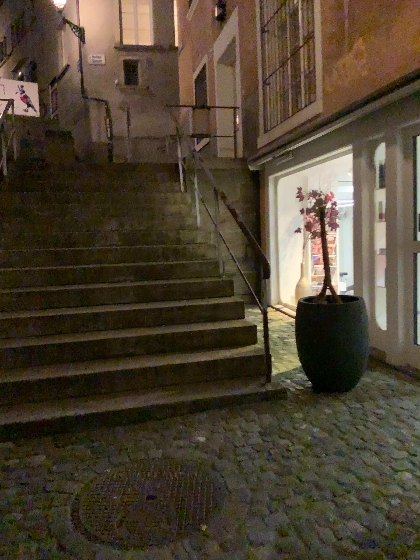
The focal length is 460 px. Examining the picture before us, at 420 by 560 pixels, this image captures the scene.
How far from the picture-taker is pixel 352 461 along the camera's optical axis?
7.96ft

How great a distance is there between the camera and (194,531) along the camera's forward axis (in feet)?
6.45

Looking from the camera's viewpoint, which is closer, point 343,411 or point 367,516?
point 367,516

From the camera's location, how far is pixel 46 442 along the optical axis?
9.10 feet

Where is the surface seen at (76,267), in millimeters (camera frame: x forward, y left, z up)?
(4461, 1276, 67)

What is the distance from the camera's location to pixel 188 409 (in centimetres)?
319

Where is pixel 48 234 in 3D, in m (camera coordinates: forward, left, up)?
(4.90, 1.70, 0.42)

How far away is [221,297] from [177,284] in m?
0.45

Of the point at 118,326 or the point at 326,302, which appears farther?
the point at 118,326

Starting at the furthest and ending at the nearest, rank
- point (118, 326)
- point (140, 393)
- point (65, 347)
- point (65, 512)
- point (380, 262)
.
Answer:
point (380, 262) → point (118, 326) → point (65, 347) → point (140, 393) → point (65, 512)

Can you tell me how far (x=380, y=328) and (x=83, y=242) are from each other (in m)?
3.07

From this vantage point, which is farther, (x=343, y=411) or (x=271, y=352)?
(x=271, y=352)

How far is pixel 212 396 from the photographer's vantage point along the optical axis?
325cm

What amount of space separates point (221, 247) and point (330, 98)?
1787mm

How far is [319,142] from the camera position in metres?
4.76

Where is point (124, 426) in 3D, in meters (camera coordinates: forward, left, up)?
(2.97, 0.54, -0.98)

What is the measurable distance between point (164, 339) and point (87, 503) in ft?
5.58

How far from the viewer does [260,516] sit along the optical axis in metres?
2.05

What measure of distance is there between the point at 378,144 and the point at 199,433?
2860 millimetres

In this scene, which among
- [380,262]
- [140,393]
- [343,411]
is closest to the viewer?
[343,411]

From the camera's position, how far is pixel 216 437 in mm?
2793

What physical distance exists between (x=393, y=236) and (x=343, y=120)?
1.20m

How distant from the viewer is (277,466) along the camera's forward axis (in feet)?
7.99
